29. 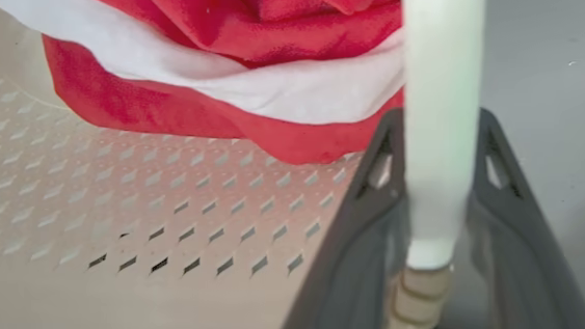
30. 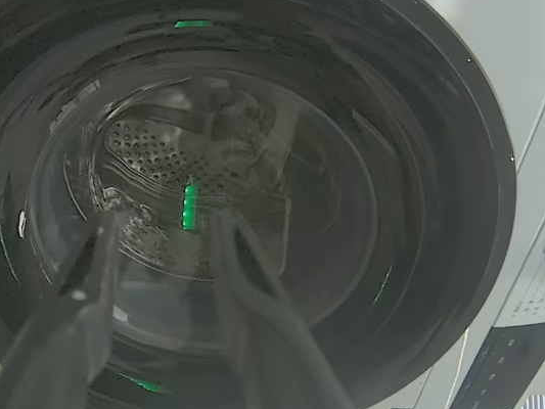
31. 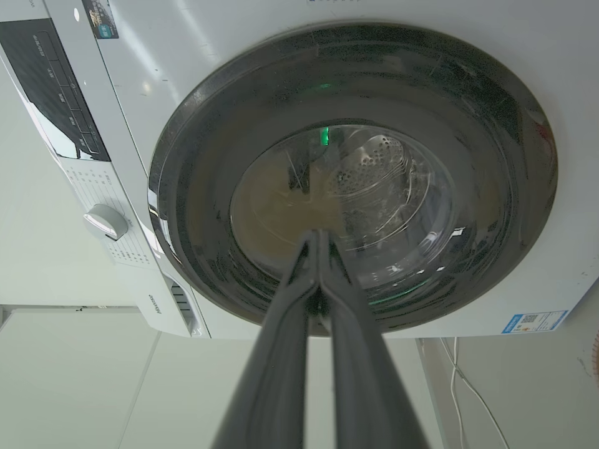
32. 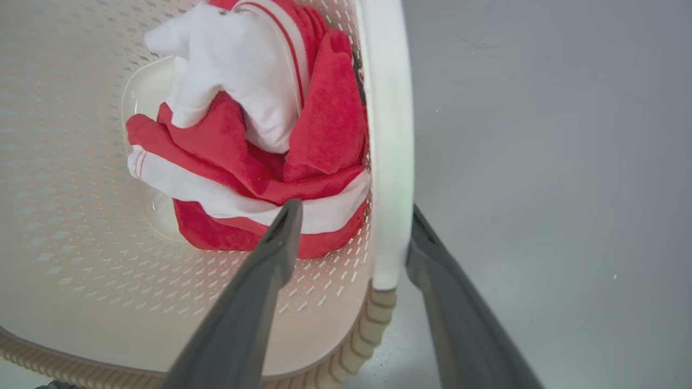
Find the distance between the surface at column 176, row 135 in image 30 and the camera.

The surface at column 176, row 135 in image 30 is at a depth of 44.7 centimetres.

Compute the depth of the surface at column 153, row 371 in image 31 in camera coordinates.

The surface at column 153, row 371 in image 31 lies at roughly 132.7 centimetres from the camera.

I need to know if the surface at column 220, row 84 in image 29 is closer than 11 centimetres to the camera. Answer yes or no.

No.

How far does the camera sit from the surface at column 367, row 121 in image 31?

As far as I can tell, the surface at column 367, row 121 in image 31 is 30.4 centimetres from the camera.

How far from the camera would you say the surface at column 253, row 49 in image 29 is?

Looking through the camera, the surface at column 253, row 49 in image 29 is about 17.8 centimetres away.

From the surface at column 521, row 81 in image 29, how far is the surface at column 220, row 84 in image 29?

The surface at column 220, row 84 in image 29 lies at a distance from the surface at column 521, row 81 in image 29 of about 24.6 centimetres.

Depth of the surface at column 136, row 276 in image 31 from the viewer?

The distance from the camera to the surface at column 136, row 276 in image 31 comes out to 51.8 centimetres.

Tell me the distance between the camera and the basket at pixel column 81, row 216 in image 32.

As far as I can tell, the basket at pixel column 81, row 216 in image 32 is 25.3 centimetres from the camera.

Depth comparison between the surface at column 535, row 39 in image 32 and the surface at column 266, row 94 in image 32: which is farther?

Of the surface at column 535, row 39 in image 32 and the surface at column 266, row 94 in image 32, the one sitting further away is the surface at column 535, row 39 in image 32.

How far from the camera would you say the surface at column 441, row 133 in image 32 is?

The distance from the camera to the surface at column 441, row 133 in image 32 comes out to 23.6 centimetres.

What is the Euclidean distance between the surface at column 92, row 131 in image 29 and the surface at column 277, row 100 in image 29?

The surface at column 277, row 100 in image 29 lies at a distance from the surface at column 92, row 131 in image 29 of about 15.6 centimetres.

